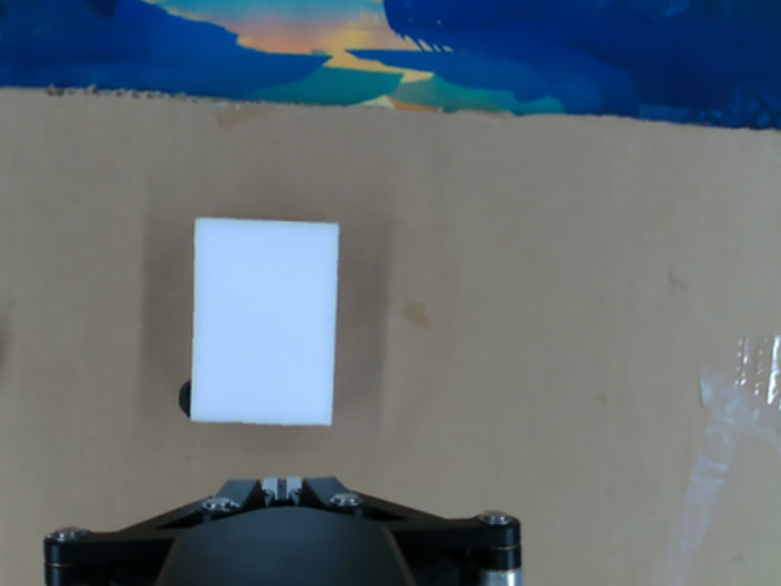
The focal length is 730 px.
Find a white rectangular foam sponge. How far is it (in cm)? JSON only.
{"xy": [266, 261], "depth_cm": 34.9}
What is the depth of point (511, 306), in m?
0.389
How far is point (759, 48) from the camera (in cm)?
38.5
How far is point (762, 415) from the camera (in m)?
0.397
